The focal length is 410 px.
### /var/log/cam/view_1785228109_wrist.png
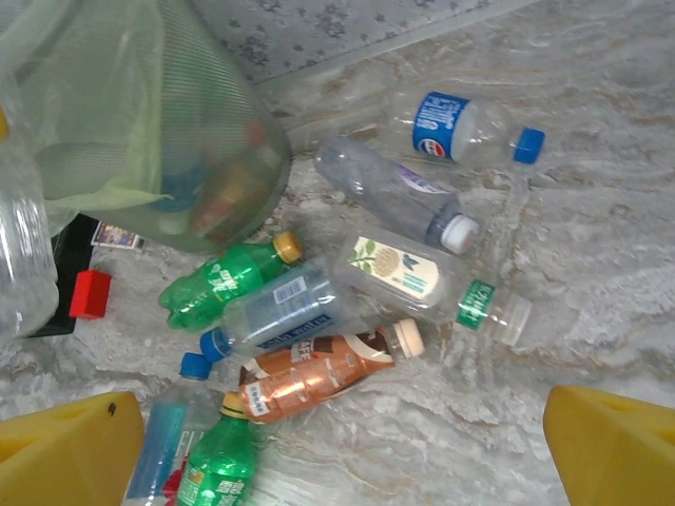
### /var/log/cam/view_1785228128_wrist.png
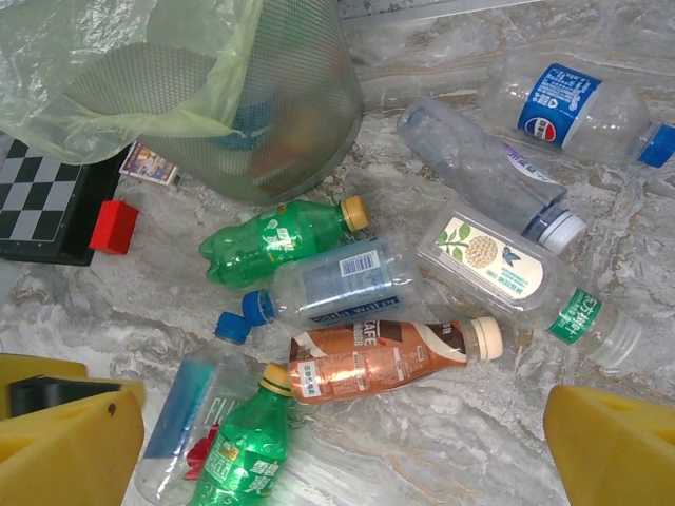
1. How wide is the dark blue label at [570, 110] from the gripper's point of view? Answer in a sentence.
For the dark blue label at [570, 110], the width is 41 millimetres.
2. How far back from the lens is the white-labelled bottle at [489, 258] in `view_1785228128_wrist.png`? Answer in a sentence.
Along the camera's viewing axis, the white-labelled bottle at [489, 258] in `view_1785228128_wrist.png` is 299 millimetres out.
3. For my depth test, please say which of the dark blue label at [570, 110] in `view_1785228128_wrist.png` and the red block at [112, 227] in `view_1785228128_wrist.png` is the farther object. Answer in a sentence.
Checking the dark blue label at [570, 110] in `view_1785228128_wrist.png` against the red block at [112, 227] in `view_1785228128_wrist.png`, the farther from the camera turns out to be the red block.
